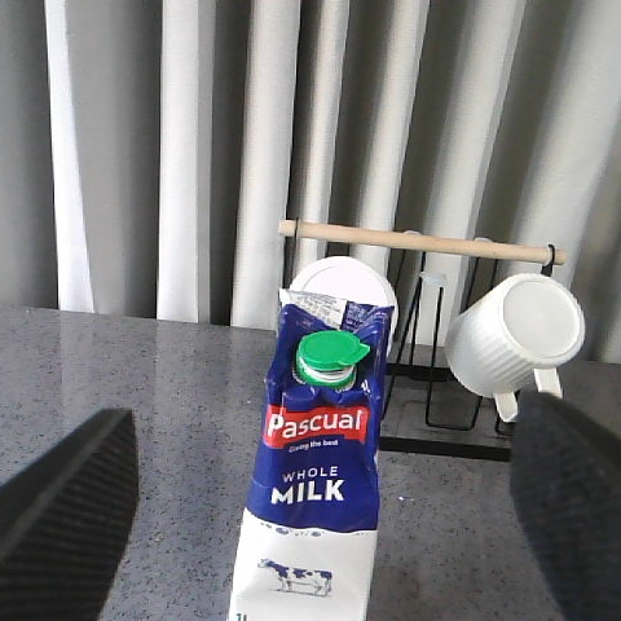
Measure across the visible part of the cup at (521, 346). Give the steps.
Real span ≈ 11.3 cm
Edges: (469, 388), (577, 303)
Span in the image = √((577 - 469)² + (388 - 303)²) = 137 px
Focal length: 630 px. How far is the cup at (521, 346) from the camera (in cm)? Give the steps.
Depth = focal length · real span / span in the image = 630 · 11.3 / 137 = 52.0 cm
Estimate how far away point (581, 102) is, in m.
0.637
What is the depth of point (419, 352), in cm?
68.9
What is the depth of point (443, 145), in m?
0.665
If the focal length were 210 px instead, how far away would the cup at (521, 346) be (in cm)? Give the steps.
Depth = focal length · real span / span in the image = 210 · 11.3 / 137 = 17.3 cm
